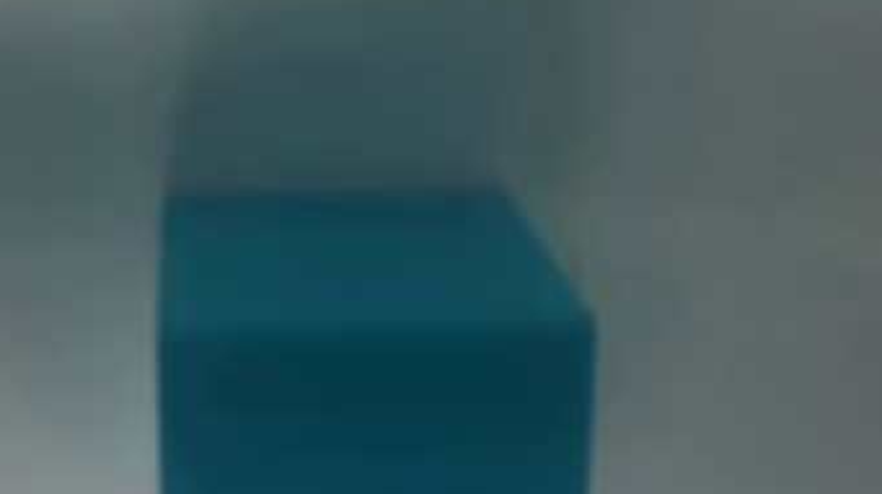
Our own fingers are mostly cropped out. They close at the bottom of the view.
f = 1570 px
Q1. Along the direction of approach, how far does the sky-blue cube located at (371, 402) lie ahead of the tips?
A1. Approx. 0.7 in

